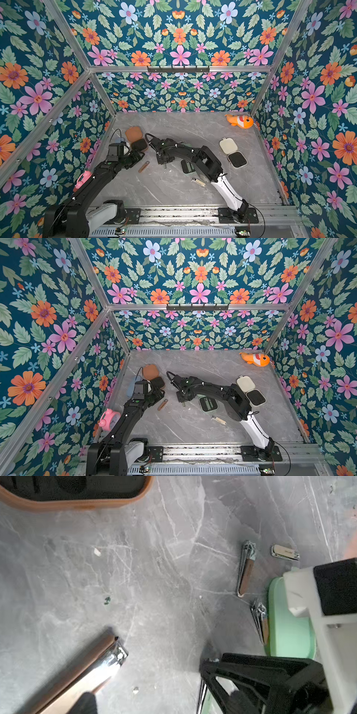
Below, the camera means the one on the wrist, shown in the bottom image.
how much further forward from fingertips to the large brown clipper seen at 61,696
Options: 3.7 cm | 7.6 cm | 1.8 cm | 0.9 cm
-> 3.7 cm
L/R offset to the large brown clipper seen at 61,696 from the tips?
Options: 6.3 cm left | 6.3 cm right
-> 6.3 cm left
